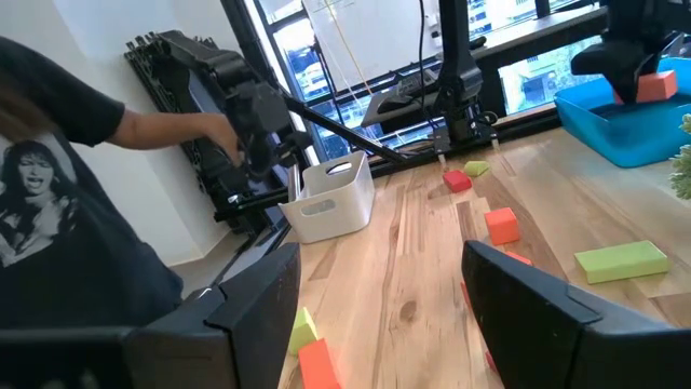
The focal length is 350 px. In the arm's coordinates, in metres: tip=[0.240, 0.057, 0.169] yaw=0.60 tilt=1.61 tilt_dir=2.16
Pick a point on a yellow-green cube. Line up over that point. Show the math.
Yellow-green cube: at (634, 259)
Where the gripper would land: below the picture
Gap right in the picture ≈ 0.186 m
Gap up in the picture ≈ 0.168 m
Picture right, in the arm's axes = (cos(yaw), sin(yaw)) = (cos(0.60), sin(0.60)) = (0.825, 0.565)
Picture up, in the arm's axes = (-sin(yaw), cos(yaw)) = (-0.565, 0.825)
Move = gap right × picture right + gap up × picture up = 0.186 × (0.825, 0.565) + 0.168 × (-0.565, 0.825) = (0.059, 0.244) m
Target = tip + move = (0.240, 0.057) + (0.059, 0.244) = (0.299, 0.301) m
Distance to move = √(0.059² + 0.244²) = 0.251 m
Lined up to begin with (within 0.02 m)? 0.251 ≥ 0.02, so no
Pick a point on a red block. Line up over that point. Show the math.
Red block: at (313, 354)
Where the gripper would land: below the picture
Gap right in the picture ≈ -0.109 m
Gap up in the picture ≈ 0.167 m
Picture right, in the arm's axes = (cos(yaw), sin(yaw)) = (cos(0.60), sin(0.60)) = (0.825, 0.565)
Picture up, in the arm's axes = (-sin(yaw), cos(yaw)) = (-0.565, 0.825)
Move = gap right × picture right + gap up × picture up = -0.109 × (0.825, 0.565) + 0.167 × (-0.565, 0.825) = (-0.184, 0.076) m
Target = tip + move = (0.240, 0.057) + (-0.184, 0.076) = (0.056, 0.133) m
Distance to move = √((-0.184)² + 0.076²) = 0.199 m
Lined up to begin with (within 0.02 m)? 0.199 ≥ 0.02, so no
